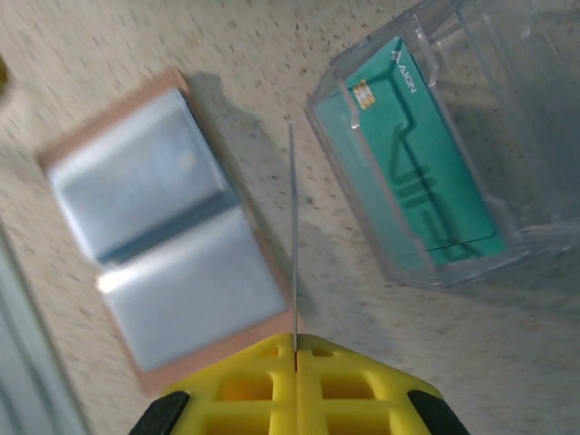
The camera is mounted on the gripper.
| real distance the spot at <166, 275> to the spot at <429, 293> | 142 mm |
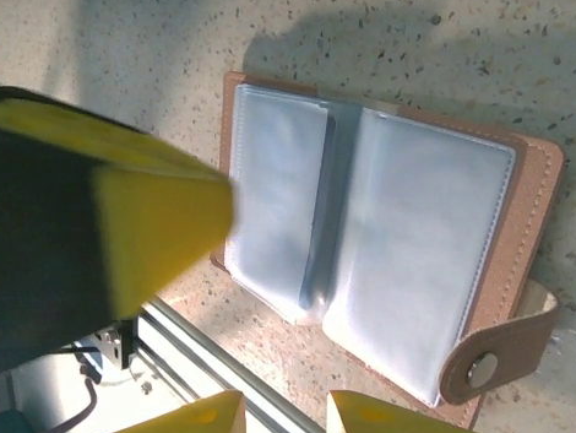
| real distance the spot at <162, 97> to the spot at <4, 391> | 688 mm |
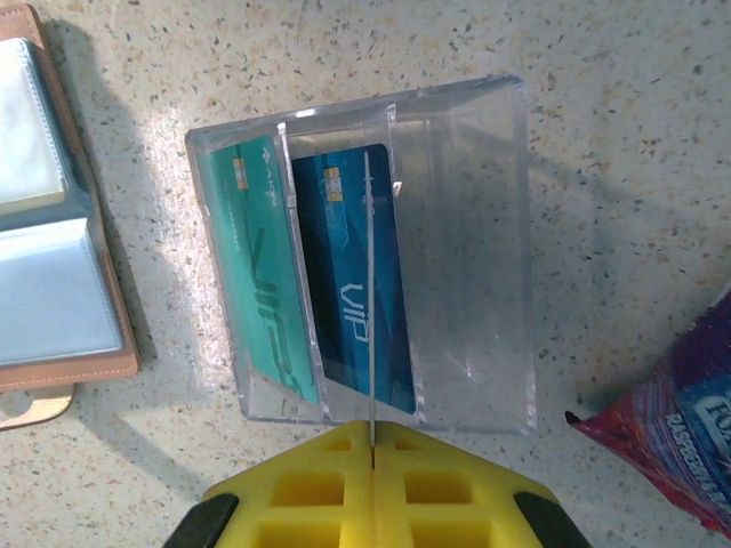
| real distance the spot at <246, 460> to the spot at <403, 83> | 189 mm |
